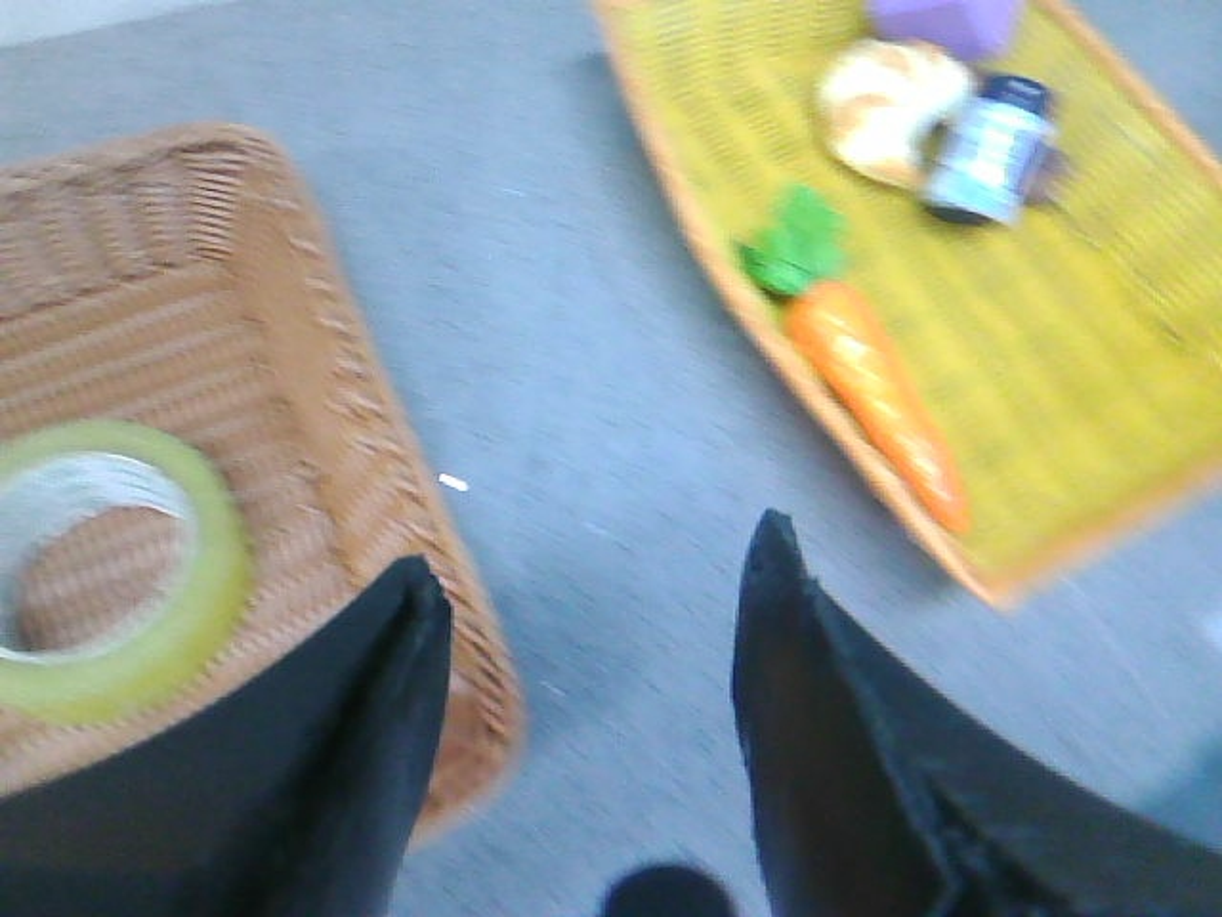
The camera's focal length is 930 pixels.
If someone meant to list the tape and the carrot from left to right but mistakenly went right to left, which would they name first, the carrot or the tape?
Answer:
The carrot
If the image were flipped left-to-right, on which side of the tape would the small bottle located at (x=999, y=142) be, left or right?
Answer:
Left
